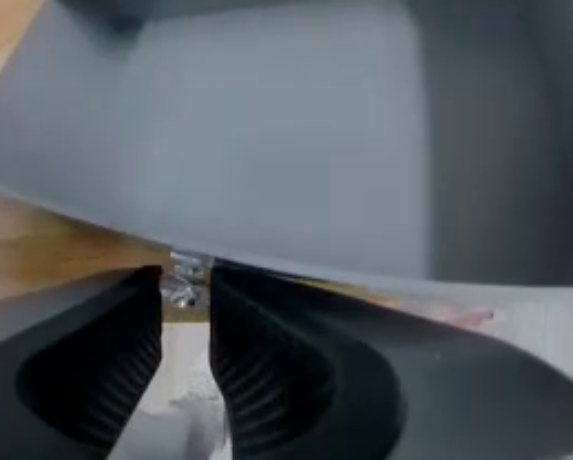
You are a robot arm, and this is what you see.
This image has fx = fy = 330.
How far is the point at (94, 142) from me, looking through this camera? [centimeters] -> 14.8
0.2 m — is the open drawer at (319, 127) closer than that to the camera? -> Yes.
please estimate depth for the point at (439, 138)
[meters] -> 0.135
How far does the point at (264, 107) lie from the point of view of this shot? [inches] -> 5.3
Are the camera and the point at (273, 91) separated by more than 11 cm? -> Yes.
